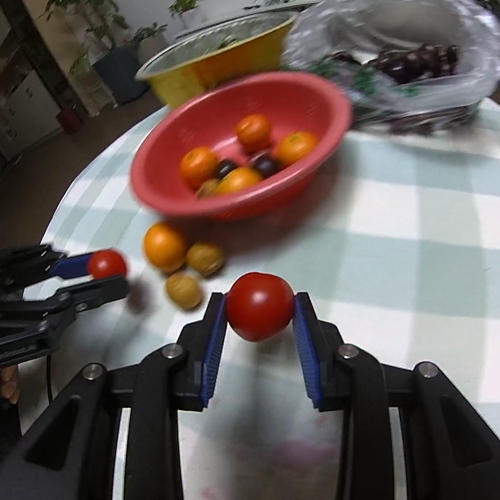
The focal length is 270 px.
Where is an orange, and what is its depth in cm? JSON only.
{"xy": [163, 243], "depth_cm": 19.1}
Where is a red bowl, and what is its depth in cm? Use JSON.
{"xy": [295, 101], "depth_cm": 25.1}
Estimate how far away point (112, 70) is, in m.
1.82
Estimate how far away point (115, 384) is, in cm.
6.6
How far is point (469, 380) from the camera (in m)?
0.10
